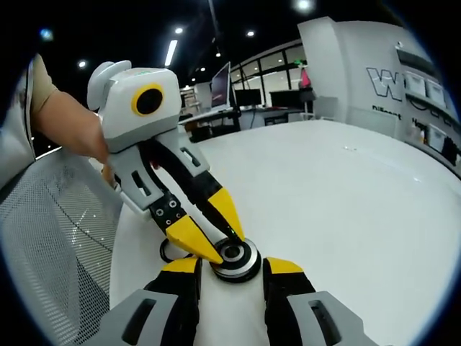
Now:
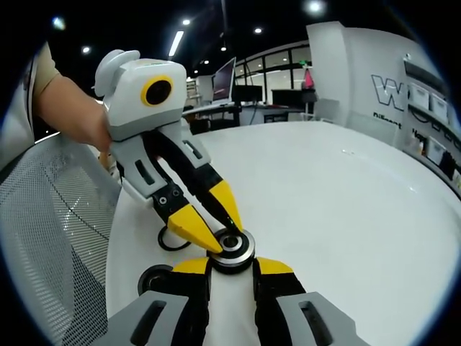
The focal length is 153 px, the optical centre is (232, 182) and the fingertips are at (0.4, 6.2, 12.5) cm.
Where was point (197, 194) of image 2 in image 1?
[197, 203]
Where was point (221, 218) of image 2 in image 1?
[222, 227]
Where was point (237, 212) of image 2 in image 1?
[238, 220]
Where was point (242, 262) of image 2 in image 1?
[245, 272]
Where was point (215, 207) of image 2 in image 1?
[214, 217]
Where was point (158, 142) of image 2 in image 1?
[156, 151]
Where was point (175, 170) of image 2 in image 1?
[175, 179]
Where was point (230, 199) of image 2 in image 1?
[230, 207]
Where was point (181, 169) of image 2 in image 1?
[180, 178]
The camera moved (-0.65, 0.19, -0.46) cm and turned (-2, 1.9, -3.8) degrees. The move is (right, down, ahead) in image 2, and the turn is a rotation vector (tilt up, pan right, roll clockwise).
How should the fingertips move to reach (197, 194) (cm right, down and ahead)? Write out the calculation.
In image 1: (197, 203)
Lens distortion: small
Without the rotation = (197, 203) rotated by (2, -1.9, 3.8) degrees = (191, 195)
Shift in x = 191 - 197 = -6 px, too small to triangulate
Depth ≈ 14.1 cm
Right of the camera ≈ -3.4 cm
Down from the camera ≈ 1.2 cm
Offset = (right, down, depth) - fingertips = (-3.4, 1.2, 14.1) - (0.4, 6.2, 12.5) = (-3.8, -5.0, 1.6) cm
If I closed now, would that point be between the fingertips? no
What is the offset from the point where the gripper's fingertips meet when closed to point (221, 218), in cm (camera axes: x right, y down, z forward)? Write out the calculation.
In image 1: (222, 227)
Lens distortion: small
Without the rotation = (222, 227) rotated by (2, -1.9, 3.8) degrees = (214, 220)
Shift in x = 214 - 221 = -7 px, too small to triangulate
Depth ≈ 13.4 cm
Right of the camera = (x - centre x) * depth / focal length = (221 - 232) * 13.4 / 153 = -1.0 cm
Down from the camera = (y - centre y) * depth / focal length = (218 - 182) * 13.4 / 153 = 3.2 cm
Offset = (right, down, depth) - fingertips = (-1.0, 3.2, 13.4) - (0.4, 6.2, 12.5) = (-1.4, -3.0, 0.9) cm
If I closed now, would that point be between the fingertips? no
